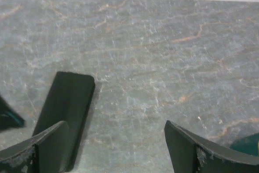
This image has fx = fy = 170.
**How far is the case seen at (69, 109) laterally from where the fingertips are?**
11 centimeters to the left

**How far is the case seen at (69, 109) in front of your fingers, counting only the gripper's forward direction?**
16 centimeters

